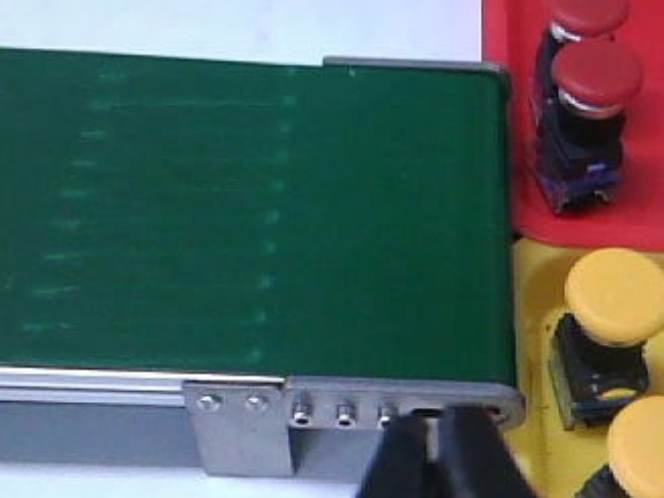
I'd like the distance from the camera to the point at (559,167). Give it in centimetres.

It's about 43.3 cm away.

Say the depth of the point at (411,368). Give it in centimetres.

Looks like 33.2 cm.

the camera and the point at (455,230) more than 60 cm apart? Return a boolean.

false

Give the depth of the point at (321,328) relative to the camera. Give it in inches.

Approximately 13.4 in.

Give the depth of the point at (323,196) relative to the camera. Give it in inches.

Close to 14.8 in.

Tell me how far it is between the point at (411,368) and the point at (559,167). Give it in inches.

My estimate is 5.8 in.

